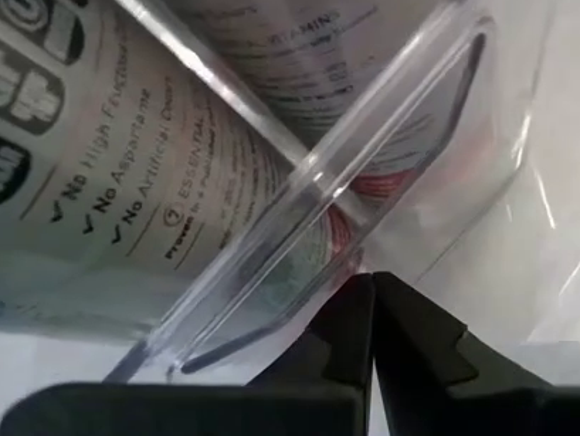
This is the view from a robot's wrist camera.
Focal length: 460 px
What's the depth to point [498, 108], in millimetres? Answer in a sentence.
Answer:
In camera coordinates, point [498, 108] has a depth of 162mm.
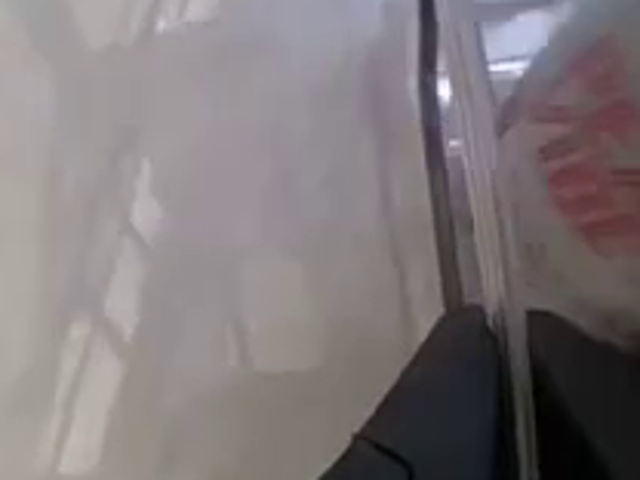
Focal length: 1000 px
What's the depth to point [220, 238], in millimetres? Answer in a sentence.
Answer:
In camera coordinates, point [220, 238] has a depth of 189mm.
